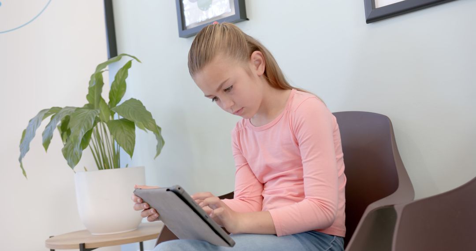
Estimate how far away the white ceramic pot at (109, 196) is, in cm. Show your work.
Edge pixels: (74, 181), (145, 181)
True size: about 27.4 cm
Apparent size = 145 - 74 = 71 px
Focal length: about 450 px
Distance = focal length * true size / apparent size = 450 * 27.4 / 71 = 173.7 cm
